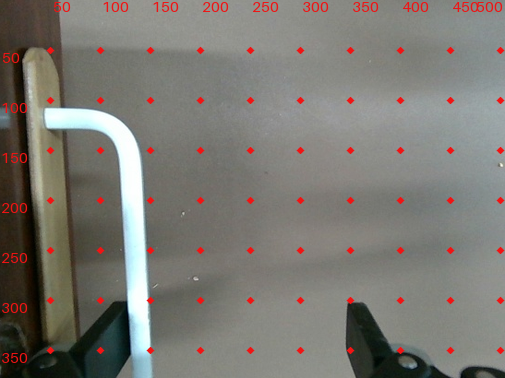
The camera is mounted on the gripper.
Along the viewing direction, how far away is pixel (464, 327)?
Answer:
approx. 36.7 centimeters
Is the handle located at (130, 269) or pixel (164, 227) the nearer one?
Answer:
the handle located at (130, 269)
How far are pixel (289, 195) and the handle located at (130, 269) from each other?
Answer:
approx. 20.2 centimeters
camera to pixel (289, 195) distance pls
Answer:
approx. 31.6 centimeters
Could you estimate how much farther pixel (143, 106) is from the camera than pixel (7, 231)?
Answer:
approx. 17.2 centimeters
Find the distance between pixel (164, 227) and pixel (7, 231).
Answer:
approx. 18.3 centimeters
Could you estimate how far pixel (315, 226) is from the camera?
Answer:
approx. 32.4 centimeters
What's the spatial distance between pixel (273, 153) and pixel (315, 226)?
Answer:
approx. 7.7 centimeters
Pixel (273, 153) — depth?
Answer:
approx. 31.1 centimeters
